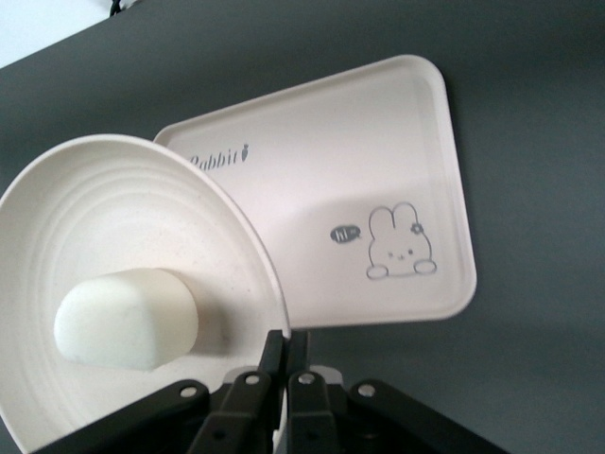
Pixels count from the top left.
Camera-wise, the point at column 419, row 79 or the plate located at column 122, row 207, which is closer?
the plate located at column 122, row 207
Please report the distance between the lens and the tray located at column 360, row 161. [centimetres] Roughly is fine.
about 33 centimeters
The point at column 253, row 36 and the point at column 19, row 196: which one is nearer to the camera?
the point at column 19, row 196
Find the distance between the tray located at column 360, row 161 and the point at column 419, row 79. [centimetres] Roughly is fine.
about 8 centimeters
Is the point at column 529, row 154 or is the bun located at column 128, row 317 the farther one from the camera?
the point at column 529, row 154
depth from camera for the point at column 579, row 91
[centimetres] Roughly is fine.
about 27 centimeters
